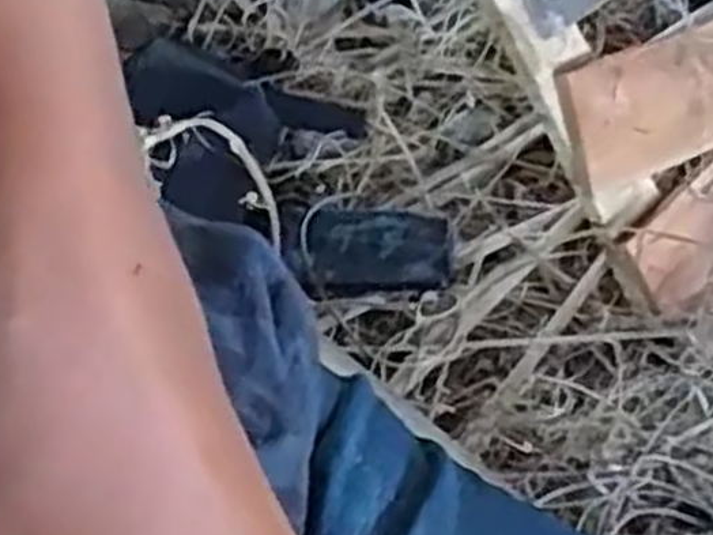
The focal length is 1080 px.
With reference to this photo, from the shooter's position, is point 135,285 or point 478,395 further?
point 478,395

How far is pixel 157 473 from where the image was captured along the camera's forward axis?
0.200 m

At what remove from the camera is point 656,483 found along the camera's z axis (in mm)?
672

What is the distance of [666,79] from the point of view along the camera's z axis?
69.0 centimetres

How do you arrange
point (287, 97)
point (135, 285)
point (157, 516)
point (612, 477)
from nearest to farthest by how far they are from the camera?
1. point (157, 516)
2. point (135, 285)
3. point (612, 477)
4. point (287, 97)

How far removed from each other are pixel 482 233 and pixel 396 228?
0.206ft

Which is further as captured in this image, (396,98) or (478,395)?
(396,98)

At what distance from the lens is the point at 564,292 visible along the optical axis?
75.0 centimetres

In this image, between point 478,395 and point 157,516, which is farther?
point 478,395

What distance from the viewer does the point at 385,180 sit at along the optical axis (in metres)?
0.817

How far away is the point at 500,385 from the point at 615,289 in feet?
0.404

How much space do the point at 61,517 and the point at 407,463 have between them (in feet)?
0.838

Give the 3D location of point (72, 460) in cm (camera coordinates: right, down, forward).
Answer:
(-5.1, 3.4, 19.5)

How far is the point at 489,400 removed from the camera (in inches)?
27.18

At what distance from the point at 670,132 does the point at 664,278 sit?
3.71 inches

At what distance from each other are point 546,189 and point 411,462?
0.415m

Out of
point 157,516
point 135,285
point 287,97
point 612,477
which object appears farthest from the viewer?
point 287,97

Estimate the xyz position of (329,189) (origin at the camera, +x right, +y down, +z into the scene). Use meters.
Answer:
(-0.020, -0.058, 0.812)

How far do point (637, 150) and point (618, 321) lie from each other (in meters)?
0.121

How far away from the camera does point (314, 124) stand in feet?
2.769

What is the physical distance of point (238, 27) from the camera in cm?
91.2

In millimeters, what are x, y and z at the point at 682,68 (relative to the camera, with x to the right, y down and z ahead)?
(210, -128, 692)

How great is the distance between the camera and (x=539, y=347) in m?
0.721
